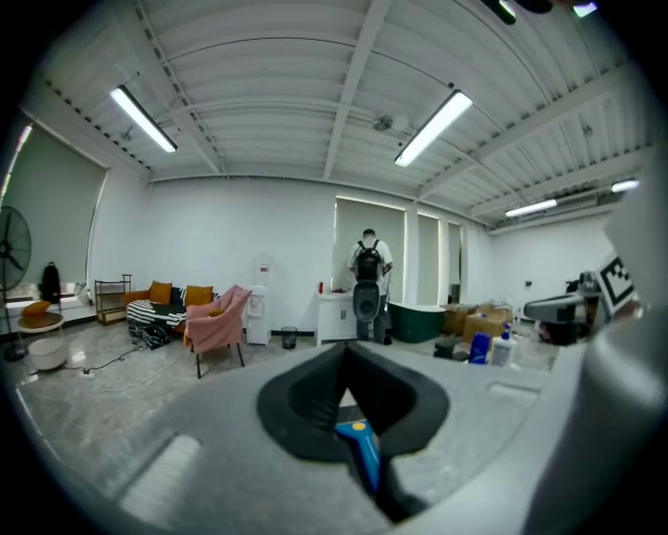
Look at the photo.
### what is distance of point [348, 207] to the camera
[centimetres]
282.3

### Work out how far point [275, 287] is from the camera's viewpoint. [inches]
93.0

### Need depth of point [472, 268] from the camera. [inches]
132.8

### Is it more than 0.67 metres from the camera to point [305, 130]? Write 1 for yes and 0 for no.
1

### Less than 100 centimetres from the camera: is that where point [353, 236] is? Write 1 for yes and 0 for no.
0

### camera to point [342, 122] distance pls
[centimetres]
132.0

